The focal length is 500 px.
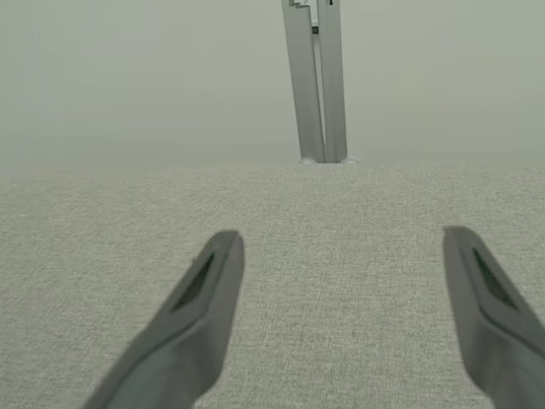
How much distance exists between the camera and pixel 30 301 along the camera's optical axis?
32.4 centimetres

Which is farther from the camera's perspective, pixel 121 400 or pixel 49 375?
pixel 49 375

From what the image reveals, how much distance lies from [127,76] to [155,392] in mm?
788

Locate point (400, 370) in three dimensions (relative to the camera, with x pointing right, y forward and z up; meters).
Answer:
(0.062, 0.236, -0.080)

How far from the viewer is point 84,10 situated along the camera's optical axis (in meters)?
0.77

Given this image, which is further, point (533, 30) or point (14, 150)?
point (14, 150)

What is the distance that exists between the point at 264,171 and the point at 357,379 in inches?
10.06

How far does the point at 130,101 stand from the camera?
32.32 inches

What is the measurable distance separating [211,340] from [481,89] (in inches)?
26.74

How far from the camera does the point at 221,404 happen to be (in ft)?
0.77

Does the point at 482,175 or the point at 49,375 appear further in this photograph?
the point at 482,175

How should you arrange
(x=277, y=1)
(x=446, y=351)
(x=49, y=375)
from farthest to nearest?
(x=277, y=1), (x=49, y=375), (x=446, y=351)

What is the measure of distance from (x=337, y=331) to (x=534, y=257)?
0.14m

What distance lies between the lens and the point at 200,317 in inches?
3.39

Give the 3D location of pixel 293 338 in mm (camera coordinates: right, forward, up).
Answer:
(12, 264, -71)

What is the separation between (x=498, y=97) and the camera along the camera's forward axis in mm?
666

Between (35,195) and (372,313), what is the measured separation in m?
0.34

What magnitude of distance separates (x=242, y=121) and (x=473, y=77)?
13.72 inches

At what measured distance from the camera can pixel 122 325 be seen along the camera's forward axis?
11.54 inches

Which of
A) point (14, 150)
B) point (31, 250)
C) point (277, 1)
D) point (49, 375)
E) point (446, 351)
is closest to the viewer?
point (446, 351)

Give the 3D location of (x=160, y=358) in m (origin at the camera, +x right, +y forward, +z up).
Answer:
(-0.017, 0.078, -0.024)

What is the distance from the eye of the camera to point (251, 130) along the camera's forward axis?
0.79 m

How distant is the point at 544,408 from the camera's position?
64 mm
